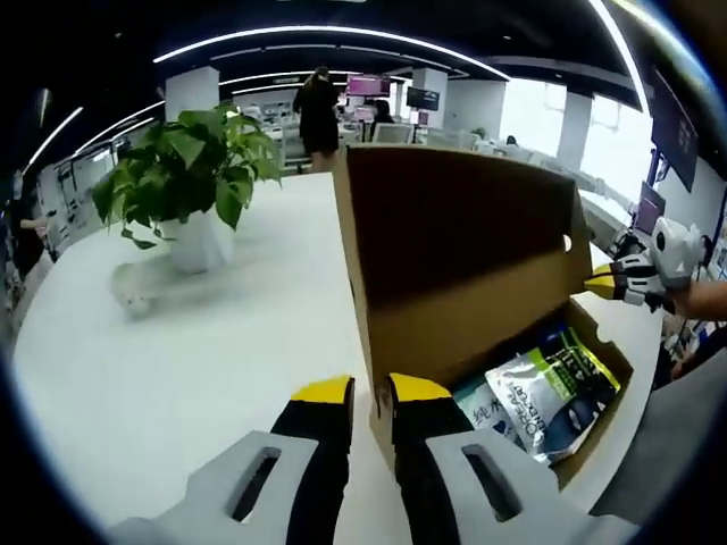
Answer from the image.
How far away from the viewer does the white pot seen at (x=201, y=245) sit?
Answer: 0.346 metres
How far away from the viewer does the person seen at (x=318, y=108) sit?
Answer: 2.103 metres
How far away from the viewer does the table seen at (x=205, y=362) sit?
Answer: 0.241 metres
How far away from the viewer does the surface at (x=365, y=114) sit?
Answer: 2.799 metres
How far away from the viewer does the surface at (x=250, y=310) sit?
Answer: 0.323 metres
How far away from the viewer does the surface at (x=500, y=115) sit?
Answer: 4.309 metres
